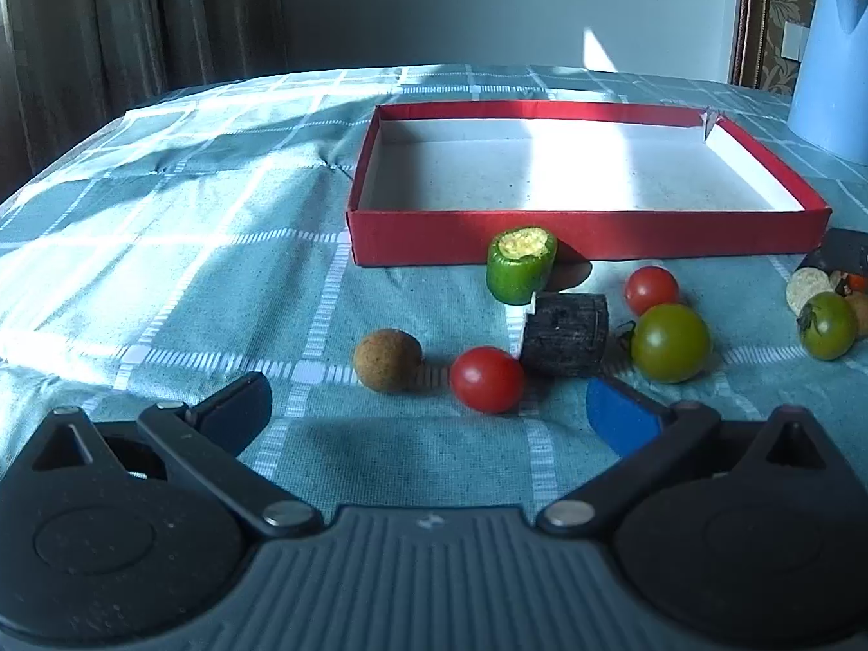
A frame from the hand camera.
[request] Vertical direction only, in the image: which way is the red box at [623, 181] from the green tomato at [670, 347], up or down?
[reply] Up
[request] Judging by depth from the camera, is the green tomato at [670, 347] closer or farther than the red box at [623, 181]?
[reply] Closer
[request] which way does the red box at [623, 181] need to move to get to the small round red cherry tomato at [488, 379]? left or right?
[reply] Left
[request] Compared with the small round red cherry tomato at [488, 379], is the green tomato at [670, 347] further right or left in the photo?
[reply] Right
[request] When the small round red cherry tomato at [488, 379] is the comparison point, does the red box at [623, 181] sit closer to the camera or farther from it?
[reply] Farther
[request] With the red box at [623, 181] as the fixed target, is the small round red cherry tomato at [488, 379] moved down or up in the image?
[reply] Up
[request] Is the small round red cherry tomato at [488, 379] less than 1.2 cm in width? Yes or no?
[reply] No
